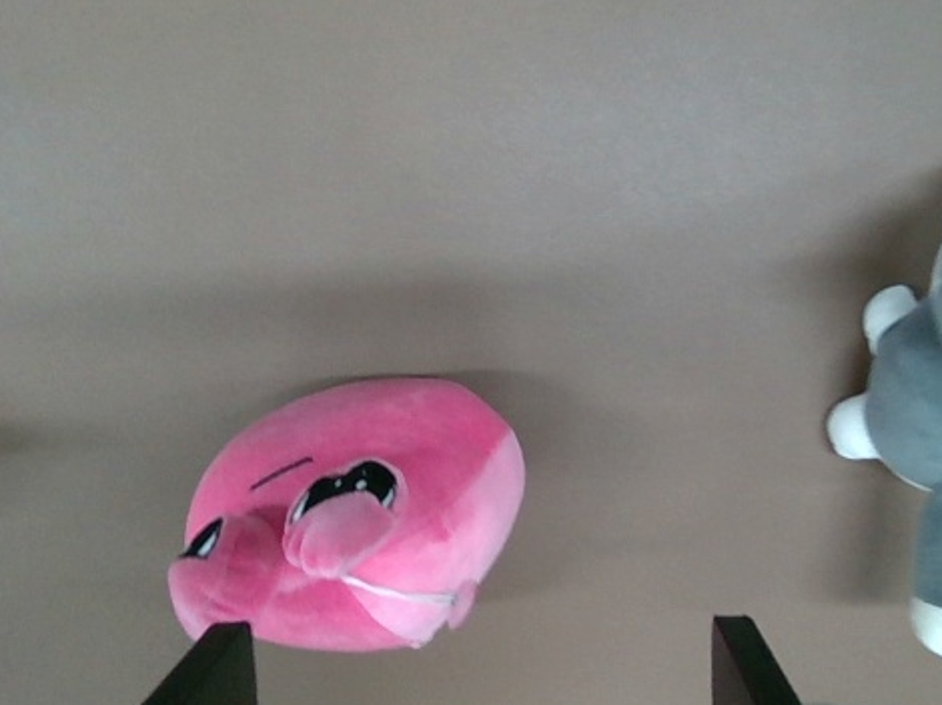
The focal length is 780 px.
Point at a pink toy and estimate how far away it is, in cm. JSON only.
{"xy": [351, 521], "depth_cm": 31.3}
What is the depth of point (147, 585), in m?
0.52
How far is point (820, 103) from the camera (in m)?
0.46
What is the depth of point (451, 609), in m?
0.40
